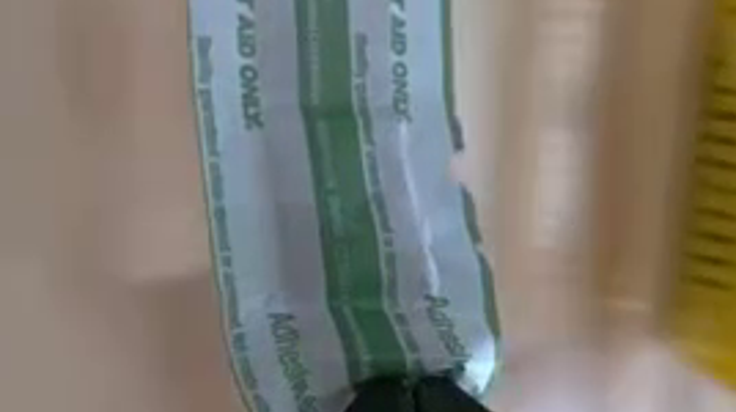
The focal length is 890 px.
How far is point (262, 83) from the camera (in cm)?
10.9
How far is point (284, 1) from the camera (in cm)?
10.9
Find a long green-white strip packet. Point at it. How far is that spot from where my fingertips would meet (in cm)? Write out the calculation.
Where the fingertips would meet: pixel (422, 407), depth ≈ 10.9 cm
Long green-white strip packet: pixel (347, 243), depth ≈ 10.9 cm
Ahead = object depth - fingertip depth = 10.9 - 10.9 = 0.0 cm
Right of the fingertips ≈ -0.9 cm
Down from the fingertips ≈ -2.0 cm
Total distance = √(ahead² + right² + down²) = √(0.0² + (-0.9)² + (-2.0)²) = 2.2 cm
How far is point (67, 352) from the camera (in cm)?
15.8
